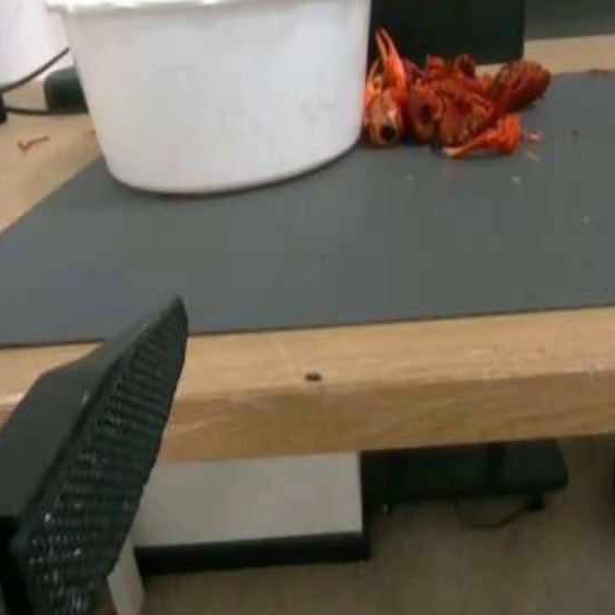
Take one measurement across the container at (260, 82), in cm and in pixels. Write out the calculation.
Real size ≈ 17.6 cm
Endpoints: (85, 97), (363, 74)
Size in the image = √((363 − 85)² + (97 − 74)²) = 279 px
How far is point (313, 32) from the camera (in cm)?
31.3
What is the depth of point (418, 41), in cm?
62.7
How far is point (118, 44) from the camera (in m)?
0.307
